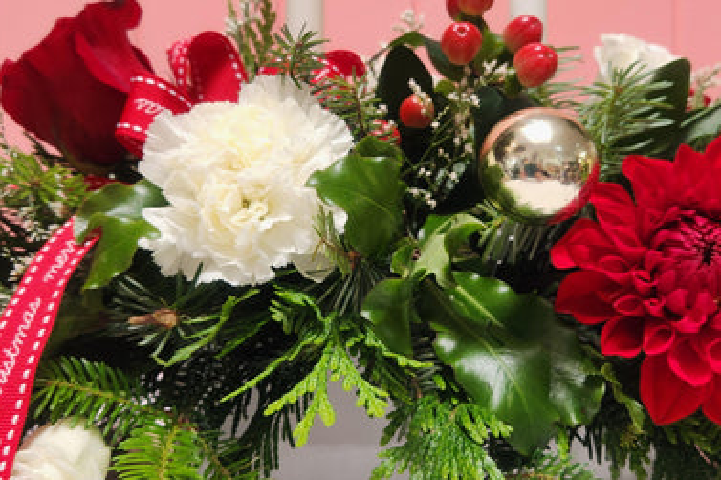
Before I do anything, I need to know how wide the white carnation near (x=241, y=184) is. Answer in a sentence. The white carnation near (x=241, y=184) measures 0.067 metres across.
So how far away from us is the white carnation near (x=241, y=184) in this picture? Answer in a sentence. Relative to the camera, the white carnation near (x=241, y=184) sits at a depth of 0.341 metres.
